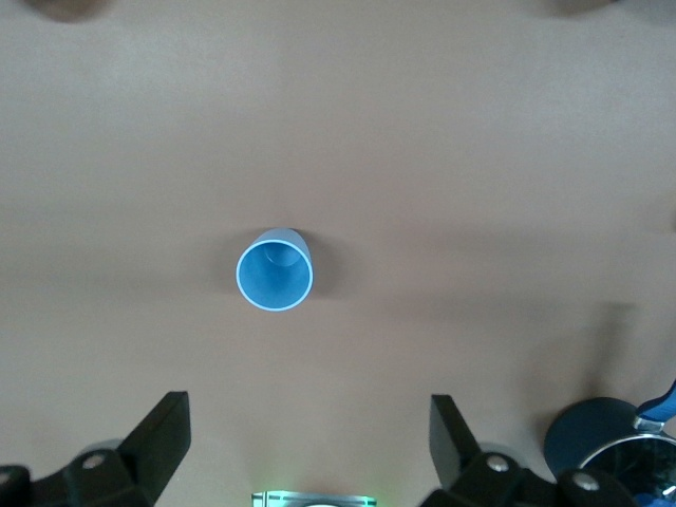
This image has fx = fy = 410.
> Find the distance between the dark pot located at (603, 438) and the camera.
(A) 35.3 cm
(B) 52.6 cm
(B) 52.6 cm
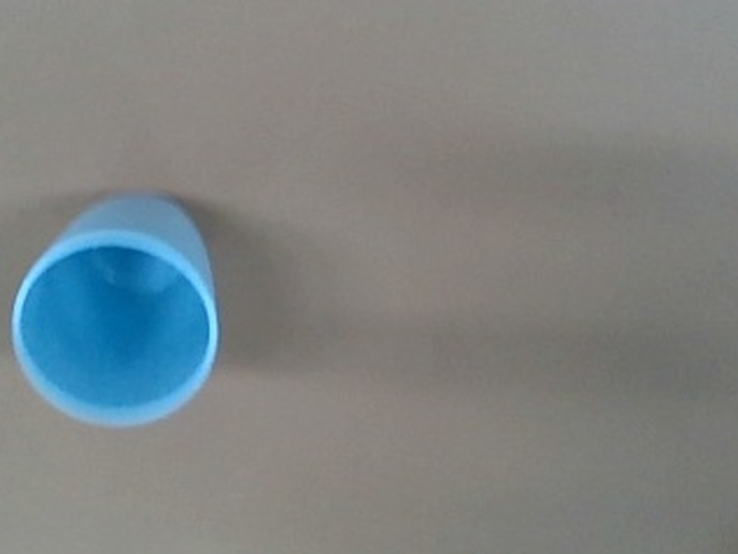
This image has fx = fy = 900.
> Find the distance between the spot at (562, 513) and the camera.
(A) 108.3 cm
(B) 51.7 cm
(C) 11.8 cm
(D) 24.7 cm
(B) 51.7 cm
